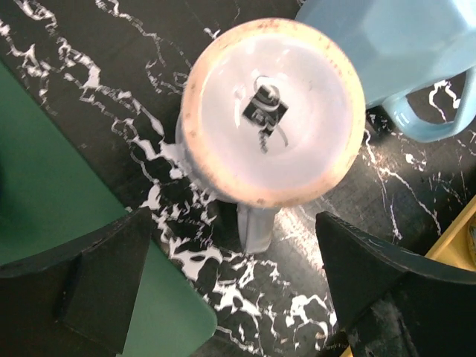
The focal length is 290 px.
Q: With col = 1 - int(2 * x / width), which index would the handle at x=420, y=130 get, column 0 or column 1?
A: column 0
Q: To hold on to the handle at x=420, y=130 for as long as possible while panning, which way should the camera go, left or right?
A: right
